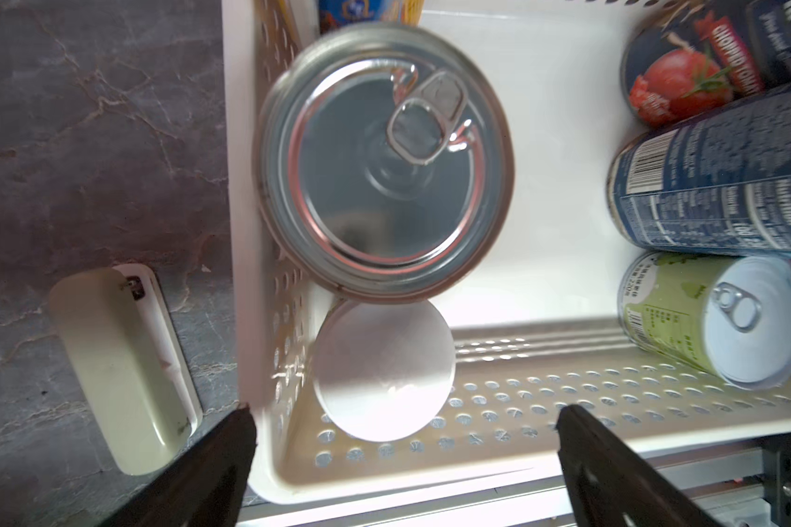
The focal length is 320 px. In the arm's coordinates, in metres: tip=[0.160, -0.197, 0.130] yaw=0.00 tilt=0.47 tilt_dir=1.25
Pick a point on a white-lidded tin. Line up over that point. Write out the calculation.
White-lidded tin: pixel (383, 369)
Spot straight below the gripper: (389, 359)
Gap right in the picture ~ -0.002 m
Gap up in the picture ~ -0.004 m
Picture right, in the arm's axes = (cos(yaw), sin(yaw)) = (cos(0.00), sin(0.00)) = (1.000, 0.000)
Picture up, in the arm's axes = (-sin(yaw), cos(yaw)) = (0.000, 1.000)
Move = gap right * picture right + gap up * picture up = -0.002 * (1.000, 0.000) + (-0.004) * (0.000, 1.000) = (-0.002, -0.004) m
Target = tip + move = (0.160, -0.197) + (-0.002, -0.004) = (0.158, -0.201) m
Length of the move = sqrt((-0.002)**2 + (-0.004)**2) = 0.004 m
Lined up already (within 0.02 m)? 0.004 < 0.02, so yes
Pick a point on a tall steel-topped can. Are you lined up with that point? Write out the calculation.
Tall steel-topped can: pixel (386, 159)
Spot straight below the gripper: (389, 359)
Gap right in the picture ~ -0.003 m
Gap up in the picture ~ 0.077 m
Picture right, in the arm's axes = (cos(yaw), sin(yaw)) = (cos(0.00), sin(0.00)) = (1.000, 0.000)
Picture up, in the arm's axes = (-sin(yaw), cos(yaw)) = (0.000, 1.000)
Move = gap right * picture right + gap up * picture up = -0.003 * (1.000, 0.000) + 0.077 * (0.000, 1.000) = (-0.003, 0.077) m
Target = tip + move = (0.160, -0.197) + (-0.003, 0.077) = (0.157, -0.120) m
Length of the move = sqrt((-0.003)**2 + 0.077**2) = 0.077 m
Lined up (within 0.02 m)? 0.077 >= 0.02, so no
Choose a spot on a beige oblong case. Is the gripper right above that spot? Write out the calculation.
Beige oblong case: pixel (121, 364)
Spot straight below the gripper: (389, 359)
Gap right in the picture ~ -0.133 m
Gap up in the picture ~ -0.007 m
Picture right, in the arm's axes = (cos(yaw), sin(yaw)) = (cos(0.00), sin(0.00)) = (1.000, 0.000)
Picture up, in the arm's axes = (-sin(yaw), cos(yaw)) = (0.000, 1.000)
Move = gap right * picture right + gap up * picture up = -0.133 * (1.000, 0.000) + (-0.007) * (0.000, 1.000) = (-0.133, -0.007) m
Target = tip + move = (0.160, -0.197) + (-0.133, -0.007) = (0.027, -0.204) m
Length of the move = sqrt((-0.133)**2 + (-0.007)**2) = 0.133 m
Lined up (within 0.02 m)? 0.133 >= 0.02, so no
